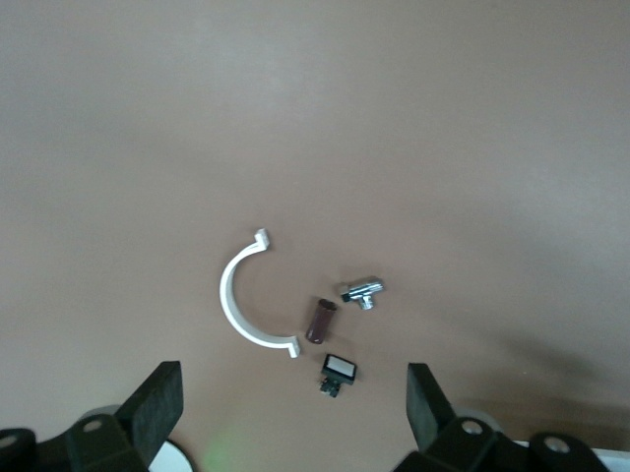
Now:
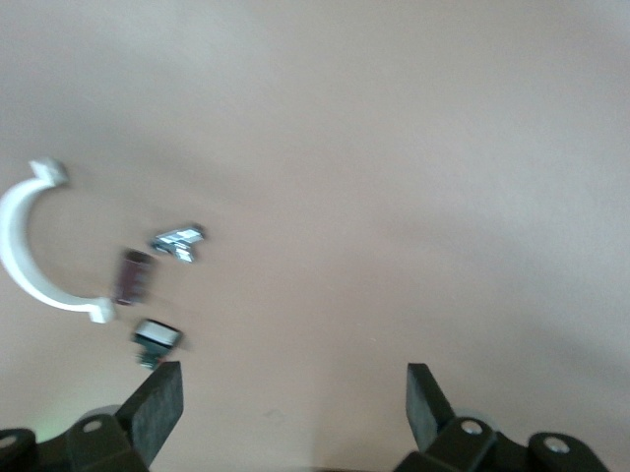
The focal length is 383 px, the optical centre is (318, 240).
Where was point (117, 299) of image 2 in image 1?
[312, 339]
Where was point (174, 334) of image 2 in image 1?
[352, 367]
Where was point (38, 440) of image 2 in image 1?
[231, 450]
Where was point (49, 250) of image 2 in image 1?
[253, 299]
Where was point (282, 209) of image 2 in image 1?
[449, 265]
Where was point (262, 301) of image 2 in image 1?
[428, 340]
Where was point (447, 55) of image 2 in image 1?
[600, 137]
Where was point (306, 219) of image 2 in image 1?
[470, 273]
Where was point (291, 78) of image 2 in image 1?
[462, 161]
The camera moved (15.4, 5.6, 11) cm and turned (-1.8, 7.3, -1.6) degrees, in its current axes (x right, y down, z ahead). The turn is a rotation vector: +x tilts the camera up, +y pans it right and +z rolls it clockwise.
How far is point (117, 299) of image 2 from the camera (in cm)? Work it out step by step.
Match in image 1: (312, 339)
Lens distortion: small
Corrected for the turn = (312, 339) rotated by (1.8, -7.3, 1.6) degrees = (260, 326)
Parallax in x = 260 - 117 = 143 px
Pixels from centre = 260 - 318 = -58 px
Depth = (focal length * move right - pixels from centre * move ahead) / parallax = (383 * 15.4 - (-58) * 11) / 143 = (5898.2 - (-638)) / 143 = 6536.2 / 143 = 45.7 cm
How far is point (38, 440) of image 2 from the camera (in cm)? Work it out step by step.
Match in image 1: (231, 450)
Lens distortion: small
Corrected for the turn = (231, 450) rotated by (1.8, -7.3, 1.6) degrees = (174, 439)
Parallax in x = 174 - 38 = 136 px
Pixels from centre = 174 - 318 = -144 px
Depth = (focal length * move right - pixels from centre * move ahead) / parallax = (383 * 15.4 - (-144) * 11) / 136 = (5898.2 - (-1584)) / 136 = 7482.2 / 136 = 55.0 cm
